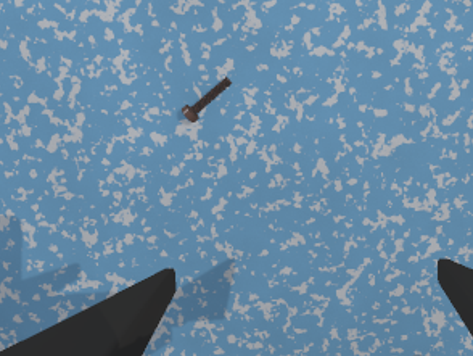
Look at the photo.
<question>Lateral offset direction of the bolt relative to the TCP: left or right? Reply in plain English.</question>
<answer>Going by the photo, left.</answer>
<question>Relative to my fingertips, how far to the side is the point at (x=32, y=316)? Answer in cm. Reply in plain English.</question>
<answer>Around 15.0cm left.</answer>
<question>To aim straight at the bolt, how far up or down in the end effector's frame should the gripper travel? Answer in cm. Reply in plain English.</question>
<answer>Jog 4.1cm up.</answer>
<question>I'm trying to aim at the point at (x=134, y=174) — tell me the sideways and up/down shift. Answer in cm. Reply in plain English.</question>
<answer>Needs 8.9cm left and 0.1cm up to point at the point at (x=134, y=174).</answer>
